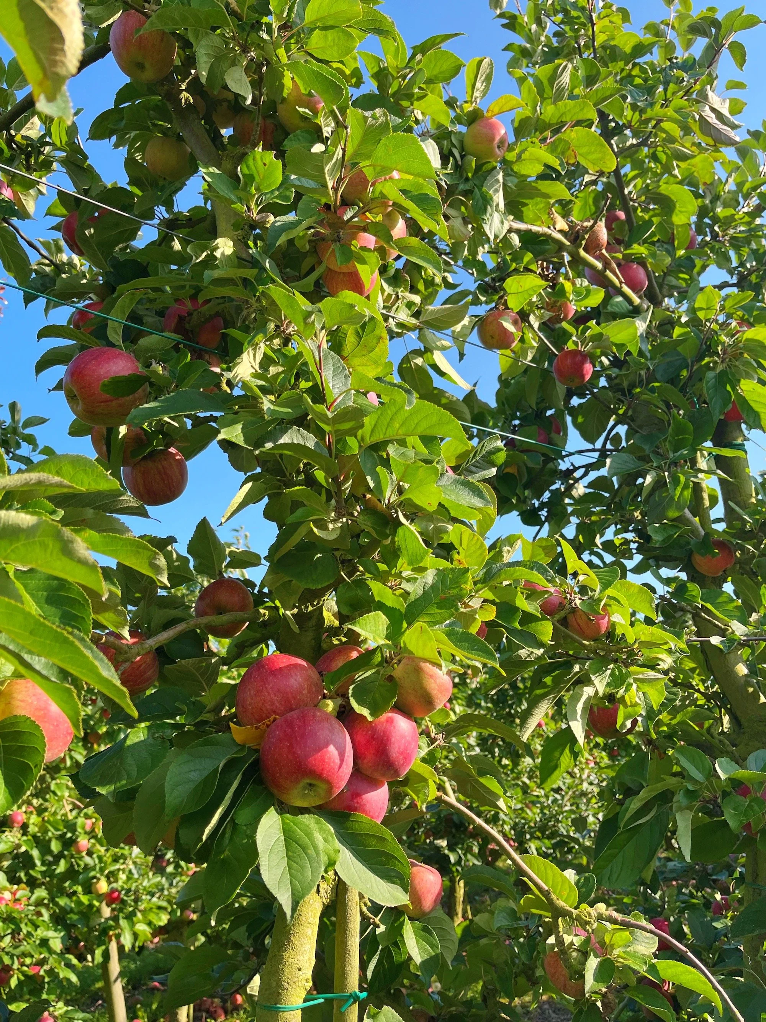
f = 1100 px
length of the cluster of red apples @ (342, 742) - 26.0 centimeters.
the ripe red apple @ (306, 757) measured width - 7.6 centimeters.
the cluster of red apples @ (342, 742) breadth - 17.5 centimeters.
